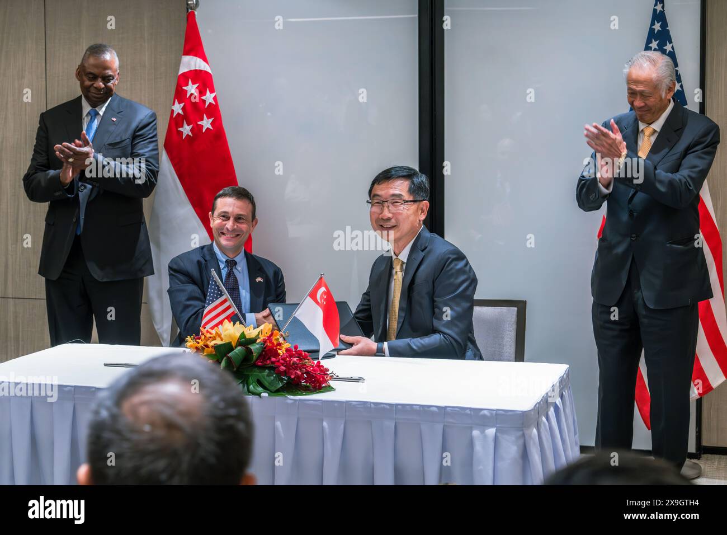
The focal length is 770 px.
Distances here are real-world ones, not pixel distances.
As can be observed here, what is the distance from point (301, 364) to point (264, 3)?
114 inches

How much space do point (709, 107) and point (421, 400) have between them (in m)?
2.76

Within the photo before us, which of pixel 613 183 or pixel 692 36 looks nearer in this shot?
pixel 613 183

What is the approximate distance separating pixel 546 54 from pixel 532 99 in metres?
0.25

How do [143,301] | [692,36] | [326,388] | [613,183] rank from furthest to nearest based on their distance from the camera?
1. [143,301]
2. [692,36]
3. [613,183]
4. [326,388]

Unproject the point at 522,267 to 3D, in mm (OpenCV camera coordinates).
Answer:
(885, 2, 4316)

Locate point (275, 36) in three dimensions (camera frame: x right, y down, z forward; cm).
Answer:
(-52, -135, 453)

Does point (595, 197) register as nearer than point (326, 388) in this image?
No

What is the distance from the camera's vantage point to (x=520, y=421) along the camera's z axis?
2.07 m

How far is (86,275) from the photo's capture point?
3.90 metres

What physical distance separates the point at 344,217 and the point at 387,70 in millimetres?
876

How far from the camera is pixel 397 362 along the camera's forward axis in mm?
2787

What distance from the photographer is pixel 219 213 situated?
3773 mm

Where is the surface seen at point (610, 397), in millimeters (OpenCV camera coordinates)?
(1108, 583, 3471)

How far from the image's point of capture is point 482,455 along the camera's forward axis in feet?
6.84

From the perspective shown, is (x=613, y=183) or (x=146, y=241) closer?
(x=613, y=183)

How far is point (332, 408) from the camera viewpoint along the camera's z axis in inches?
87.6

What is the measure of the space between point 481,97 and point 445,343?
183 cm

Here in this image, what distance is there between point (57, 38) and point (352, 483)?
3.75 m

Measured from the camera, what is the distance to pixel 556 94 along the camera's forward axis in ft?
13.8

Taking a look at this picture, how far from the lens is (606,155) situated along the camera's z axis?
3215 mm

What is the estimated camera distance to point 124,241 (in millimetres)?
3912

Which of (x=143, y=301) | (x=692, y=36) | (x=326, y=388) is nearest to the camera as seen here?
(x=326, y=388)
